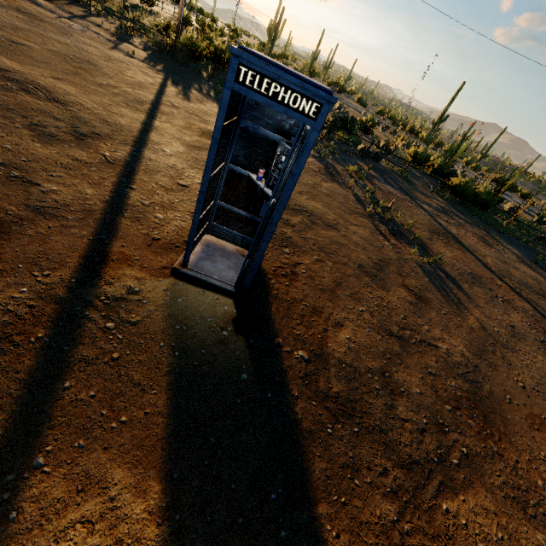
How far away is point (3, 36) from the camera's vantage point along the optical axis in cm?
786

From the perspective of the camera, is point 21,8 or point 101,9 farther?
point 101,9

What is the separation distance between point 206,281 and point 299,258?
227cm

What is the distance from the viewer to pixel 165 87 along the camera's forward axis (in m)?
10.8

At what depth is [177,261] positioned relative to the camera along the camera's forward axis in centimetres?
387

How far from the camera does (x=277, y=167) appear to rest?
3531 millimetres

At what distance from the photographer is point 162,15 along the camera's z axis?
1257 inches

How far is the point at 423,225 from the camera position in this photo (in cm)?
1082

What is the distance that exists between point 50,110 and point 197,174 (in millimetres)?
3284

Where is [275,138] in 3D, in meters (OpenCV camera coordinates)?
(0.03, -1.77, 3.59)

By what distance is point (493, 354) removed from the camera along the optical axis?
565cm

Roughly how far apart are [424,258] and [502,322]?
7.85ft

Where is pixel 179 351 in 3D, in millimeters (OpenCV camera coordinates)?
(-1050, 877, 3068)

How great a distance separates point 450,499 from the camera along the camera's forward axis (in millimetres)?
2984

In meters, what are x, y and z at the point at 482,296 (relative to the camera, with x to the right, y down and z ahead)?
(5.88, 0.66, 7.67)

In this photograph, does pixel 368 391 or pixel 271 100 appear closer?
pixel 271 100

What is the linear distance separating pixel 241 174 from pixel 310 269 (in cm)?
226

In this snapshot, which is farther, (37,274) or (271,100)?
(37,274)

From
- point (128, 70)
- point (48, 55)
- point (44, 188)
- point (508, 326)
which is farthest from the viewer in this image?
point (128, 70)

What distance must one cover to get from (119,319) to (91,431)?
3.77 feet

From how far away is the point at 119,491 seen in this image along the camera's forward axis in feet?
6.69

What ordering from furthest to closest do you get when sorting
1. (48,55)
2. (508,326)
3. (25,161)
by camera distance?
(48,55) > (508,326) > (25,161)

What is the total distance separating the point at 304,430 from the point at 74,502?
6.62 feet
